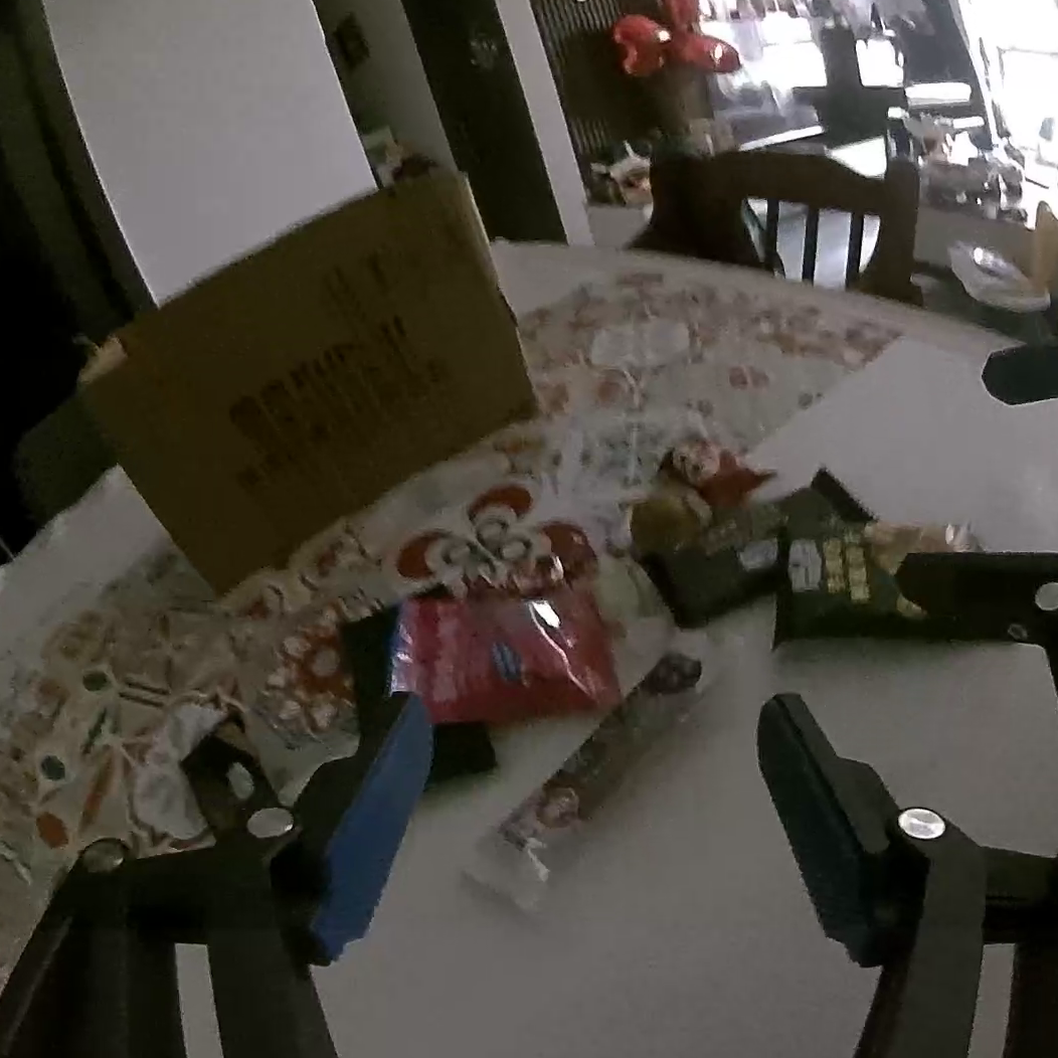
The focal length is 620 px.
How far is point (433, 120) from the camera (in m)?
2.88
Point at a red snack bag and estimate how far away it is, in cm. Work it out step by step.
Position in the image: (485, 661)
Opposite edges: (392, 666), (610, 649)
Span in pixels = √((610 − 392)² + (666 − 649)²) = 219 px
Physical span ≈ 7.8 cm
Distance from the camera = focal length × physical span ÷ span in pixels = 620 × 7.8 ÷ 219 = 22.1 cm
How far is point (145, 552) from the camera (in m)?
0.39
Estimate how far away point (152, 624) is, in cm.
31.8
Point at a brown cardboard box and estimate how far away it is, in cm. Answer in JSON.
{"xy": [356, 352], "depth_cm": 29.3}
